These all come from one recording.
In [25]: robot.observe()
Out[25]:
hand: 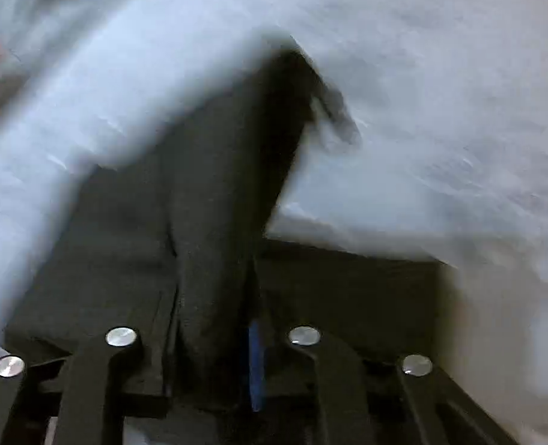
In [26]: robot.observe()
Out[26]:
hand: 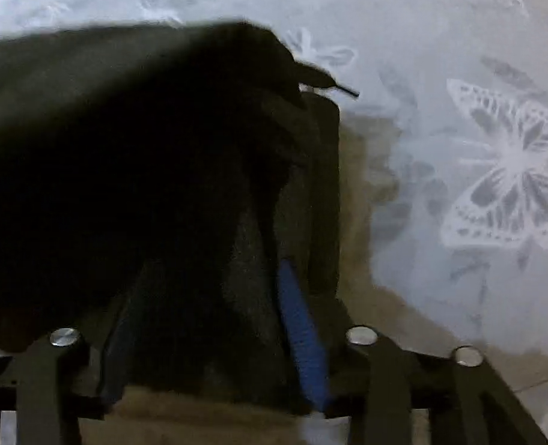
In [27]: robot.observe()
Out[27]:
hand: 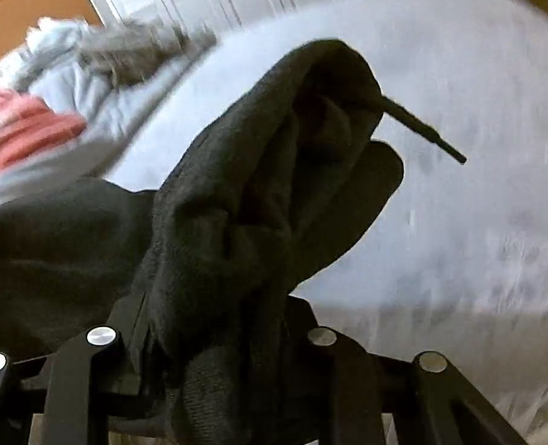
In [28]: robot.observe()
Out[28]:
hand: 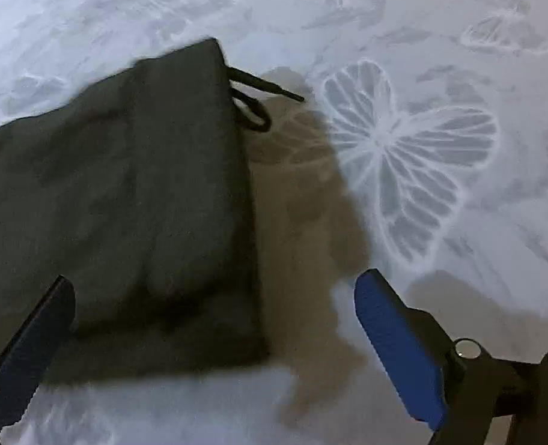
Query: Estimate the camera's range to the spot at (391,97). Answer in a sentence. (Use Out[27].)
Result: The spot at (391,97) lies at roughly 66.1 centimetres from the camera.
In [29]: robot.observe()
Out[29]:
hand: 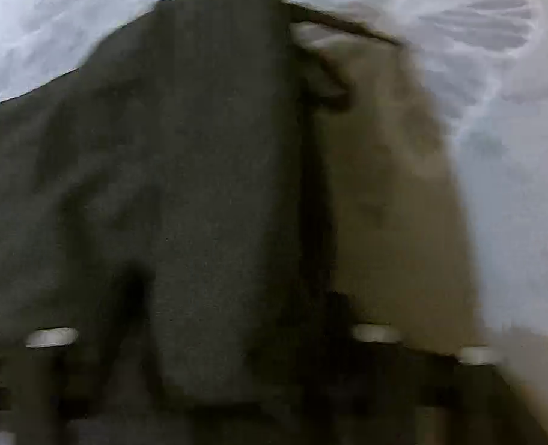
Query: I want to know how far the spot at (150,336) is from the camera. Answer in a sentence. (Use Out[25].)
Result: The spot at (150,336) appears at a camera distance of 8.4 centimetres.
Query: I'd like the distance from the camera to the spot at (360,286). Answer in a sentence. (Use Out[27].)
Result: The distance from the camera to the spot at (360,286) is 40.0 centimetres.
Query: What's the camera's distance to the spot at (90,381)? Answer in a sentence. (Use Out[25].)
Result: Seen from the camera, the spot at (90,381) lies at a depth of 6.3 centimetres.
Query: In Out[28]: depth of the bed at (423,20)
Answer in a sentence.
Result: From where the picture was taken, the bed at (423,20) is about 21.7 centimetres away.
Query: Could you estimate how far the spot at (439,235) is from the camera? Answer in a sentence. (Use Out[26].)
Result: The spot at (439,235) lies at roughly 16.2 centimetres from the camera.
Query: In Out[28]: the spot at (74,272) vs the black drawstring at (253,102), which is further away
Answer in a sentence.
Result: Comparing the spot at (74,272) with the black drawstring at (253,102), the object at greater depth is the black drawstring at (253,102).
